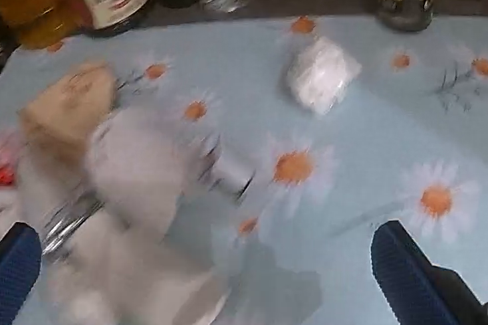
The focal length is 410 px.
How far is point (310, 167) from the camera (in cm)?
28.3
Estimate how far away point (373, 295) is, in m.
0.213
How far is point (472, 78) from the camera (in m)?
0.281
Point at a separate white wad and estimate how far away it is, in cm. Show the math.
Pixel: (320, 74)
Edges: (296, 55), (343, 94)
Span in the image = √((343 - 296)² + (94 - 55)²) = 61 px
Physical span ≈ 4.7 cm
Distance = focal length × physical span / span in the image = 410 × 4.7 / 61 = 31.6 cm
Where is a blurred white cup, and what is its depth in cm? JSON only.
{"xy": [161, 300], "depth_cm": 19.1}
